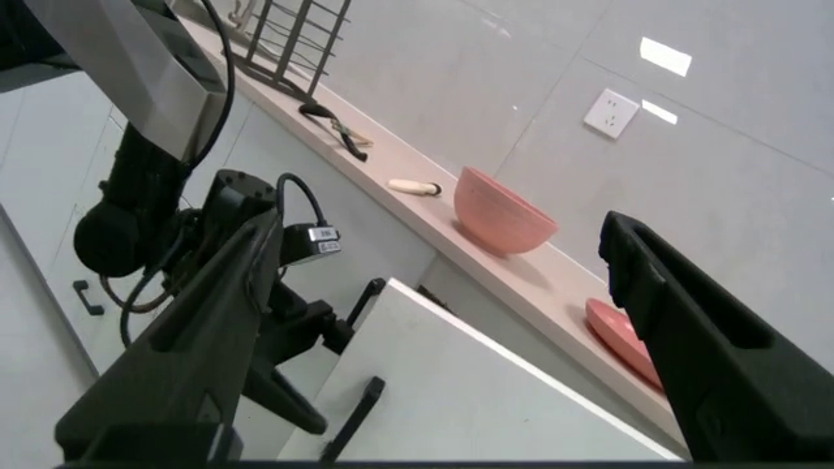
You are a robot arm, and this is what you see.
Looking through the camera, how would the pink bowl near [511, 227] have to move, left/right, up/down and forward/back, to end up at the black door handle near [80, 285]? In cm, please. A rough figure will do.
left 81; down 12; forward 41
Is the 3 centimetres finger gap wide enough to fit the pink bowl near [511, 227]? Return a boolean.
False
